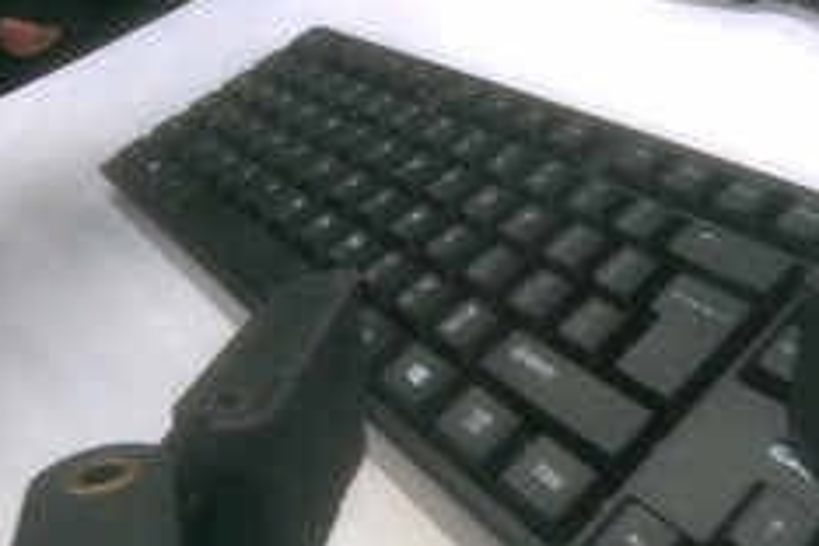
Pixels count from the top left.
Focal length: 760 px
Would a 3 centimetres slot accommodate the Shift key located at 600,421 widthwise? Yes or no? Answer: Yes.
